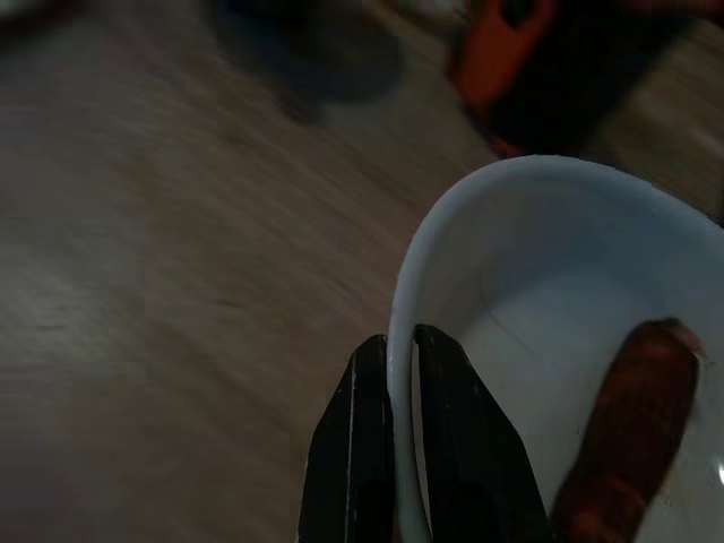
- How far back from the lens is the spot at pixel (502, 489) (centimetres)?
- 6.4 cm.
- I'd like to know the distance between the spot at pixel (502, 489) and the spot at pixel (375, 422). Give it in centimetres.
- 2.1 cm
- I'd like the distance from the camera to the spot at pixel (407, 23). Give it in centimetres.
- Estimated at 26.7 cm.
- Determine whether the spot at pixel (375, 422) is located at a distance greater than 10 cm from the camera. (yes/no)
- No.
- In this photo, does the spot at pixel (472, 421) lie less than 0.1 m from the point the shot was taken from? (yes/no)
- Yes.
